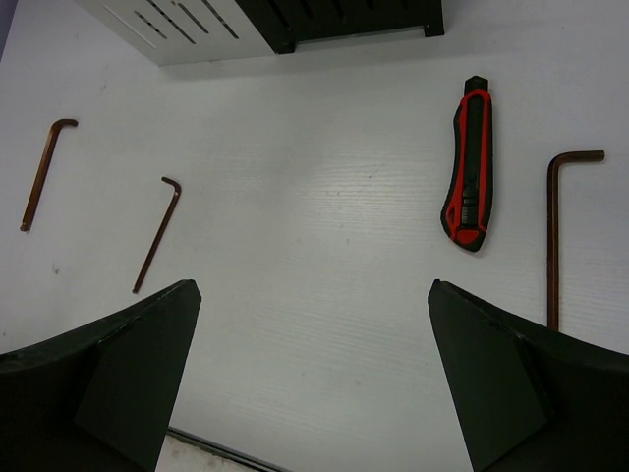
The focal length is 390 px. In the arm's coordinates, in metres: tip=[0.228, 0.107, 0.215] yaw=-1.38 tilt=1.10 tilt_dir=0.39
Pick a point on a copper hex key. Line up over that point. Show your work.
Copper hex key: pixel (164, 179)
Spot straight below the gripper: (403, 304)
Error right in the image ~ -0.285 m
Error up in the image ~ 0.155 m
Image right, in the arm's axes = (cos(yaw), sin(yaw)) = (cos(-1.38), sin(-1.38)) = (0.190, -0.982)
Image up, in the arm's axes = (-sin(yaw), cos(yaw)) = (0.982, 0.190)
Move = error right * image right + error up * image up = -0.285 * (0.190, -0.982) + 0.155 * (0.982, 0.190) = (0.098, 0.309) m
Goal = tip + move = (0.228, 0.107) + (0.098, 0.309) = (0.326, 0.416) m
Distance to move = sqrt(0.098**2 + 0.309**2) = 0.324 m
Lined up before moving (within 0.02 m)? 0.324 >= 0.02, so no
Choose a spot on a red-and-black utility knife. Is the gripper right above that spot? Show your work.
Red-and-black utility knife: pixel (466, 211)
Spot straight below the gripper: (403, 304)
Error right in the image ~ 0.059 m
Error up in the image ~ 0.074 m
Image right, in the arm's axes = (cos(yaw), sin(yaw)) = (cos(-1.38), sin(-1.38)) = (0.190, -0.982)
Image up, in the arm's axes = (-sin(yaw), cos(yaw)) = (0.982, 0.190)
Move = error right * image right + error up * image up = 0.059 * (0.190, -0.982) + 0.074 * (0.982, 0.190) = (0.084, -0.044) m
Goal = tip + move = (0.228, 0.107) + (0.084, -0.044) = (0.312, 0.063) m
Distance to move = sqrt(0.084**2 + (-0.044)**2) = 0.095 m
Lined up (within 0.02 m)? 0.095 >= 0.02, so no
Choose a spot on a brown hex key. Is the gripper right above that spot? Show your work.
Brown hex key: pixel (582, 156)
Spot straight below the gripper: (403, 304)
Error right in the image ~ 0.150 m
Error up in the image ~ 0.115 m
Image right, in the arm's axes = (cos(yaw), sin(yaw)) = (cos(-1.38), sin(-1.38)) = (0.190, -0.982)
Image up, in the arm's axes = (-sin(yaw), cos(yaw)) = (0.982, 0.190)
Move = error right * image right + error up * image up = 0.150 * (0.190, -0.982) + 0.115 * (0.982, 0.190) = (0.141, -0.125) m
Goal = tip + move = (0.228, 0.107) + (0.141, -0.125) = (0.369, -0.018) m
Distance to move = sqrt(0.141**2 + (-0.125)**2) = 0.188 m
Lined up (within 0.02 m)? 0.188 >= 0.02, so no
